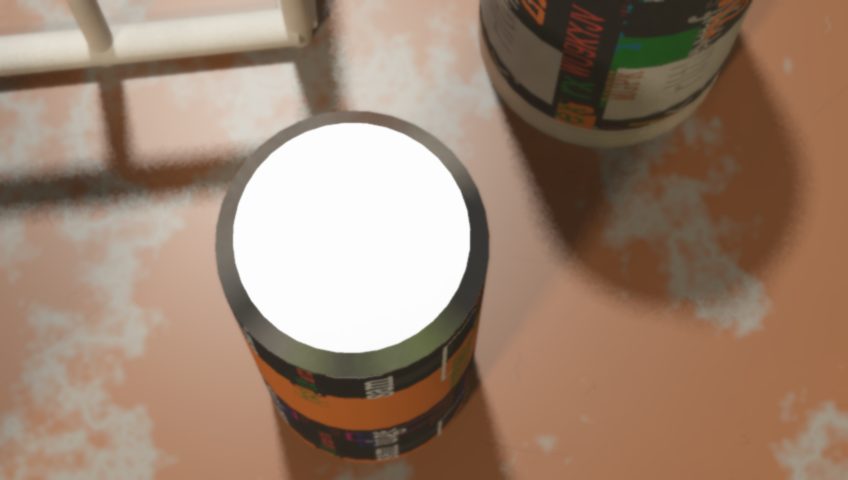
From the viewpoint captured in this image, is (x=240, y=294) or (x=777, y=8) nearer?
(x=240, y=294)

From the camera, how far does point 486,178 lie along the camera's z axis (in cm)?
50.9

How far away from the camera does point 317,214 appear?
0.368 m

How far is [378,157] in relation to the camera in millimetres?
371

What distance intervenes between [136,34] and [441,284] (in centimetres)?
17.3

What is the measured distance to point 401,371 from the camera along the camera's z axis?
14.50 inches

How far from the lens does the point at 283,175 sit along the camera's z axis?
1.213 feet

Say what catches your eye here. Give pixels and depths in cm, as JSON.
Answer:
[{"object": "can", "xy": [357, 279], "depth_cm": 36.5}]

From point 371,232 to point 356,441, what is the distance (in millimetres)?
96

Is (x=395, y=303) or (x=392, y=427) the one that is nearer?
(x=395, y=303)

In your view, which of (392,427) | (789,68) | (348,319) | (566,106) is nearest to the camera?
(348,319)

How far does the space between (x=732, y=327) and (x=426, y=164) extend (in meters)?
0.156

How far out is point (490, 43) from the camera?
1.617 ft

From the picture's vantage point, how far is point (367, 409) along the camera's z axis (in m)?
0.403

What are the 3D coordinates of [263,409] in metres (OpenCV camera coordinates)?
(-0.041, 0.044, 0.494)

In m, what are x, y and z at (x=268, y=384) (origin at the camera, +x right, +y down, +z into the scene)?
(-0.035, 0.033, 0.435)

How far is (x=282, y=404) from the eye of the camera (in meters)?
0.444
